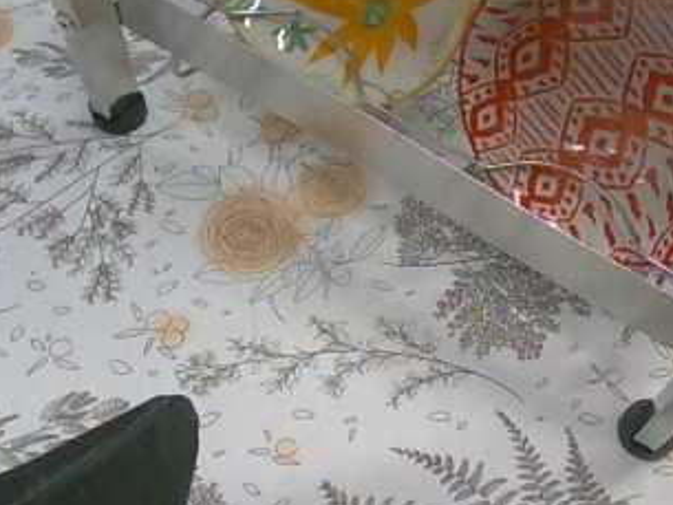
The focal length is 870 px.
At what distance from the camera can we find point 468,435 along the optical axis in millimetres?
324

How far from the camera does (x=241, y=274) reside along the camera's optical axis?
35.7 cm

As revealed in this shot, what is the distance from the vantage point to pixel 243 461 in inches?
12.60

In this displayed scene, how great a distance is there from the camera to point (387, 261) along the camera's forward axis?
36.0 centimetres

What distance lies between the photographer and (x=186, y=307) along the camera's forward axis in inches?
13.78

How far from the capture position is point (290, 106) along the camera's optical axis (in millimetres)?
325

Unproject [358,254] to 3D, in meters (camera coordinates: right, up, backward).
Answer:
(0.010, -0.001, -0.361)

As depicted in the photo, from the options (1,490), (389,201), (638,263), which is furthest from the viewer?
(389,201)

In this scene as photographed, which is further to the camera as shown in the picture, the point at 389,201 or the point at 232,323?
the point at 389,201

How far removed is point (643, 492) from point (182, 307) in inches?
7.59

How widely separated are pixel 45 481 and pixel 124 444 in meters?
0.019

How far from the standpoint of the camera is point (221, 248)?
363 millimetres

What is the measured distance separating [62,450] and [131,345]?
0.228m

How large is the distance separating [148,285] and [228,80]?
0.283 ft

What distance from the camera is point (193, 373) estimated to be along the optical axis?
13.26 inches

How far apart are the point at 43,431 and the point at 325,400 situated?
0.102 m

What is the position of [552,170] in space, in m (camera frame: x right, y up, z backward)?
(0.083, 0.031, -0.329)

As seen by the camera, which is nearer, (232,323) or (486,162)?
(486,162)

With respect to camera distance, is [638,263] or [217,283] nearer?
[638,263]

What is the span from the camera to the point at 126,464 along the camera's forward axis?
124 millimetres

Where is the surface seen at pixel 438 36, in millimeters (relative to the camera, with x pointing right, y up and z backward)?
(38, 79, -323)

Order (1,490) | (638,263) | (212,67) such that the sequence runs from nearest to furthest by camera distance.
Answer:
(1,490), (638,263), (212,67)

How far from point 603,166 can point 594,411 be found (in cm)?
9.6
